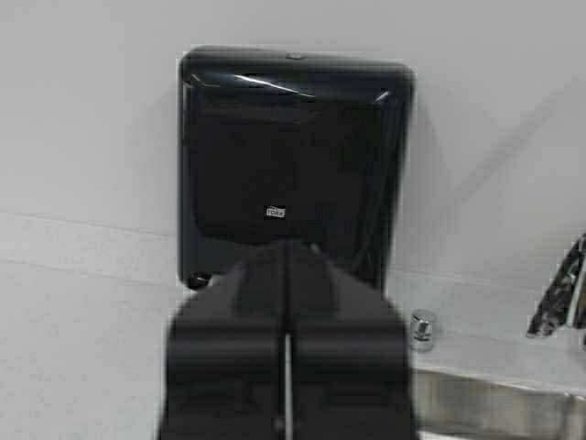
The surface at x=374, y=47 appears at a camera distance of 33.7 inches.
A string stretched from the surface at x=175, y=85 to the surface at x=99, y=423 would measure 19.5 inches.
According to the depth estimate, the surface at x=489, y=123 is 34.1 inches from the camera.
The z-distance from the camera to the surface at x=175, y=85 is 36.3 inches.
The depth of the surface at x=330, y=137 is 29.2 inches.
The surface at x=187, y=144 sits 31.1 inches from the camera.
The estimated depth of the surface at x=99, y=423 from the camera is 29.2 inches.
